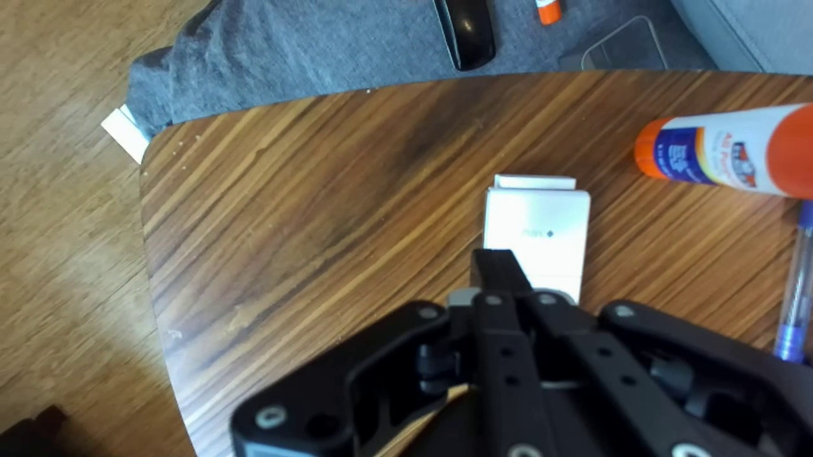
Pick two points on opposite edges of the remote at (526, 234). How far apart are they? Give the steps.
Physical size ≈ 4.3 cm
Opposite edges: (483, 230), (585, 241)
Size in the image = √((585 − 483)² + (241 − 230)²) = 103 px
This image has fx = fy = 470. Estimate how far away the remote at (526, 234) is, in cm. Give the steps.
Depth = focal length × physical size ÷ size in the image = 470 × 4.3 ÷ 103 = 19.6 cm
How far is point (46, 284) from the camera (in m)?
1.211
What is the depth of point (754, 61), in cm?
55.9
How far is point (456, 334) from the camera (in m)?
0.122
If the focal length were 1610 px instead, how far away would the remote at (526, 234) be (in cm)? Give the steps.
Depth = focal length × physical size ÷ size in the image = 1610 × 4.3 ÷ 103 = 67.2 cm
